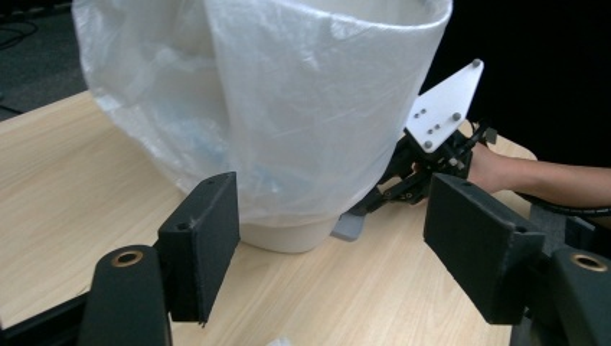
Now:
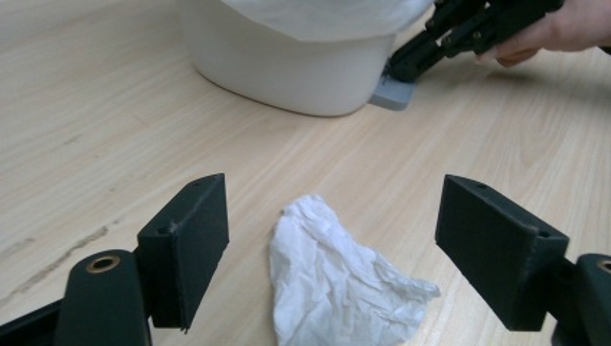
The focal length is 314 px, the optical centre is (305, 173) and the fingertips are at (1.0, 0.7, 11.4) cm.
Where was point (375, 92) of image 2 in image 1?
[333, 230]
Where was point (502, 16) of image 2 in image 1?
[426, 181]
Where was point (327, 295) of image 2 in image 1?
out of view
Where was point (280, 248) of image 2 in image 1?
out of view
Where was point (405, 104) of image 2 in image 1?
[357, 237]
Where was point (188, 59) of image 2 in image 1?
[177, 194]
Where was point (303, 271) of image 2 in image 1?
out of view
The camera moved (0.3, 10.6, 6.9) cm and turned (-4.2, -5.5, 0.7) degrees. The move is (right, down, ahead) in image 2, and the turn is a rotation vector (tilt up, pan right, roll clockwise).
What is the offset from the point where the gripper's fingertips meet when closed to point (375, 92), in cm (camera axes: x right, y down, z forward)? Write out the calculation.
Match in image 1: (333, 230)
Lens distortion: small
With the camera's turn undone = (333, 230) rotated by (4.2, 5.5, -0.7) degrees = (364, 207)
Shift in y = 207 − 92 = 115 px
Pixels from centre = 207 − 173 = 34 px
Depth = (focal length × move down − pixels from centre × move ahead) / shift = (314 × 10.6 − 34 × 6.9) / 115 = (3328.4 − 234.6) / 115 = 3093.8 / 115 = 26.9 cm
Right of the camera = (x − centre x) × depth / focal length = (375 − 305) × 26.9 / 314 = 6.0 cm
Down from the camera = (y − centre y) × depth / focal length = (92 − 173) × 26.9 / 314 = -6.9 cm
Offset = (right, down, depth) − fingertips = (6.0, -6.9, 26.9) − (1.0, 0.7, 11.4) = (5.0, -7.6, 15.5) cm
Would the fingertips close on that exact spot? no
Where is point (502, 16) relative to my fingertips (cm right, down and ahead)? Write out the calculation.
Match in image 1: (426, 181)
Lens distortion: small
With the camera's turn undone = (426, 181) rotated by (4.2, 5.5, -0.7) degrees = (462, 156)
Shift in y = 156 − 16 = 140 px
Pixels from centre = 156 − 173 = -17 px
Depth = (focal length × move down − pixels from centre × move ahead) / shift = (314 × 10.6 − (-17) × 6.9) / 140 = (3328.4 − (-117.3)) / 140 = 3445.7 / 140 = 24.6 cm
Right of the camera ≈ 15.6 cm
Down from the camera ≈ -12.4 cm
Offset = (right, down, depth) − fingertips = (15.6, -12.4, 24.6) − (1.0, 0.7, 11.4) = (14.6, -13.1, 13.2) cm
Would the fingertips close on that exact spot? no
